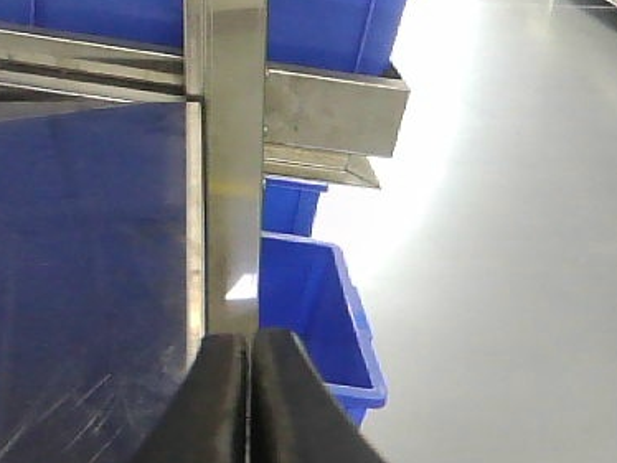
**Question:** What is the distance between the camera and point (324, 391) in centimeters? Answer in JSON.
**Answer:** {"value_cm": 9.9}

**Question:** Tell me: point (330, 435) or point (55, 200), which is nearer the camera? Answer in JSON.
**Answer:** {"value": "point (330, 435)"}

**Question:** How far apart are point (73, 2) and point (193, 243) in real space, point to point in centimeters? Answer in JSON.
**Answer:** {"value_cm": 34.3}

